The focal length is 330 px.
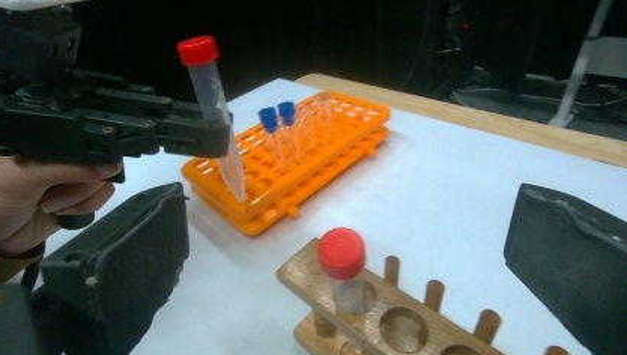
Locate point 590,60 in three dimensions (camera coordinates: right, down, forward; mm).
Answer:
(1136, -479, 1338)

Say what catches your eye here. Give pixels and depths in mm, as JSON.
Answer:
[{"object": "wooden rack", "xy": [385, 313], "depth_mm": 164}]

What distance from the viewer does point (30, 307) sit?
0.050m

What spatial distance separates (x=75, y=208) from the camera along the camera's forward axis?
227 mm

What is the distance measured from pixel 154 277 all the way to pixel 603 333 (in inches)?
3.60

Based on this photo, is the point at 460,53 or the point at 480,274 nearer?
the point at 480,274

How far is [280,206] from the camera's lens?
13.09 inches

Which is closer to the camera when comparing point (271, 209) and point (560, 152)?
point (271, 209)

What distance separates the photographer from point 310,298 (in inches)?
6.97

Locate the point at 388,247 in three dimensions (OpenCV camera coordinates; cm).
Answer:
(7.0, 6.5, 30.3)

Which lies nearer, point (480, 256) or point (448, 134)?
point (480, 256)

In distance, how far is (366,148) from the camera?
404mm

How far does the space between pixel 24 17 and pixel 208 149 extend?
0.110m

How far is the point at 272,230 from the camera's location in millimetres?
336

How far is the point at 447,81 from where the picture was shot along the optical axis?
1808mm

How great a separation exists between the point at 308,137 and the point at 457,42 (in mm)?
1779

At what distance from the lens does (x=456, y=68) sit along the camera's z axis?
1850 millimetres

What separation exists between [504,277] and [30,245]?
1.197 feet
